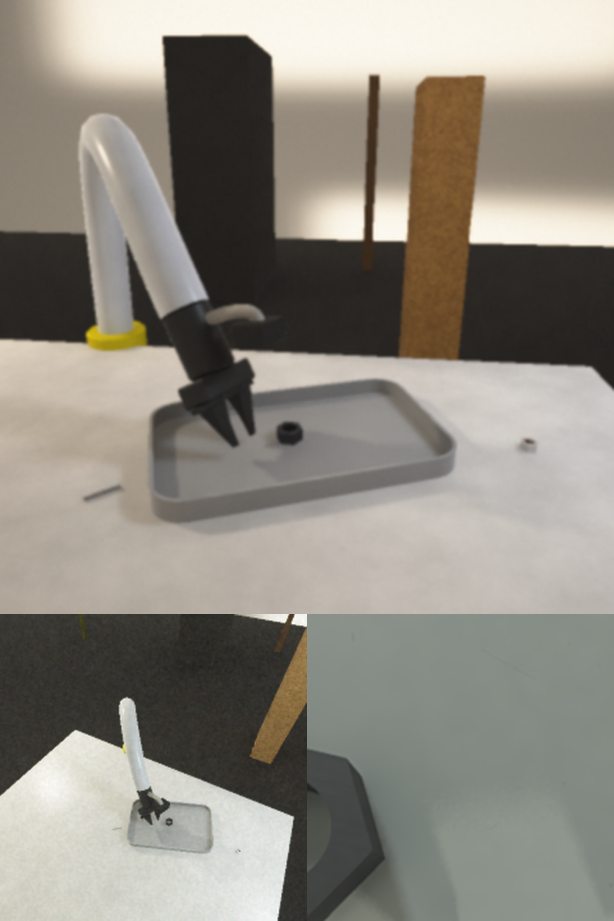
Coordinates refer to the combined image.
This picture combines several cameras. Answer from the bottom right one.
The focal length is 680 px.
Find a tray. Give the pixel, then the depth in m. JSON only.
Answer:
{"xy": [542, 821], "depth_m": 0.119}

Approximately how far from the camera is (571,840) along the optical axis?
0.386ft

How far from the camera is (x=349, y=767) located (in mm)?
108

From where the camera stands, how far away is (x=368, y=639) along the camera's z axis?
0.417 ft

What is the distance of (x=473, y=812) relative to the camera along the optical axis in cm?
11.9

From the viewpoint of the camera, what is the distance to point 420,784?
0.121 metres

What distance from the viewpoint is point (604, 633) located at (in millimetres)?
126

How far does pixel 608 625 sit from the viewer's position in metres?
0.126
